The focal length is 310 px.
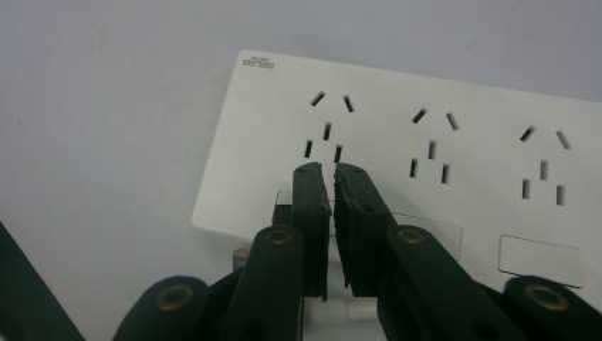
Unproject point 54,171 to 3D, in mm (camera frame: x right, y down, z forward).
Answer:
(-133, 0, 165)

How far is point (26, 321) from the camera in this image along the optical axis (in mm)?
147

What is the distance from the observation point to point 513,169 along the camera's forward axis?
123 millimetres

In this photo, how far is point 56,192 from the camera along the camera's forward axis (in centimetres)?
16.3

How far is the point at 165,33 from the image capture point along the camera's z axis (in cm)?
18.0

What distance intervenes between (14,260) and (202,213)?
0.108 meters

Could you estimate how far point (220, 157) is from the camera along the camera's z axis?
13.5cm

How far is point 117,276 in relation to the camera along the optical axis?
0.495ft

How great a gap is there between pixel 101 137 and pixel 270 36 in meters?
0.109

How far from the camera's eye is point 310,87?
13.9 cm

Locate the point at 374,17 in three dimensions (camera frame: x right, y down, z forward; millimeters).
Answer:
(42, -86, 172)

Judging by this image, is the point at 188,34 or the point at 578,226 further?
the point at 188,34

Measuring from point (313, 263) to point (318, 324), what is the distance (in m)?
0.057

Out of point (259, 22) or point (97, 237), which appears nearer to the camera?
point (97, 237)

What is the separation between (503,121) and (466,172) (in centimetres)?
2.8

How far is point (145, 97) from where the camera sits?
17.1cm

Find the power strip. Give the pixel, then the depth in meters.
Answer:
[428, 107], 0.132 meters

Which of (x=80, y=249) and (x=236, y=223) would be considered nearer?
(x=236, y=223)
